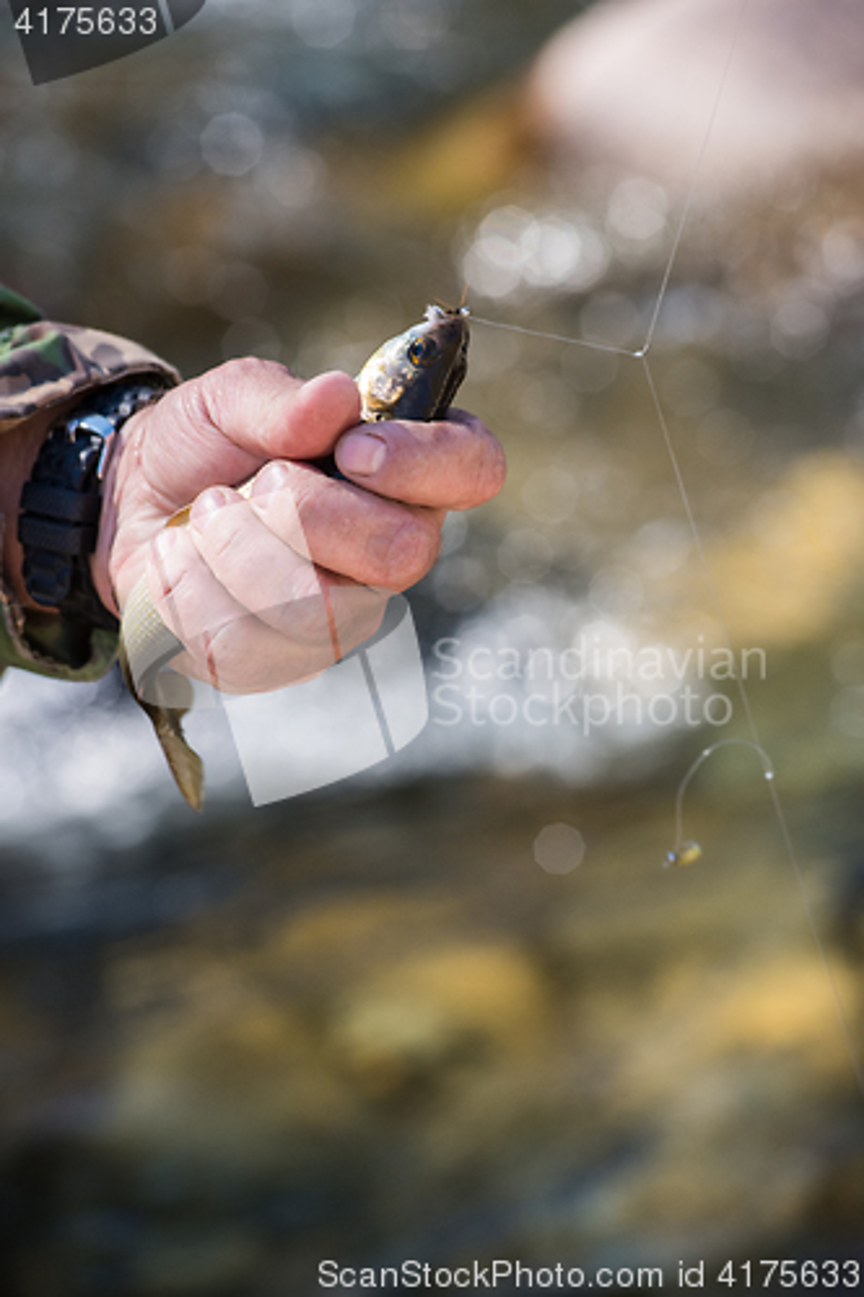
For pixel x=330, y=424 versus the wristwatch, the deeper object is the wristwatch.
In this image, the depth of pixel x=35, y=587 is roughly twenty-seven centimetres.
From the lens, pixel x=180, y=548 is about twenty centimetres away.
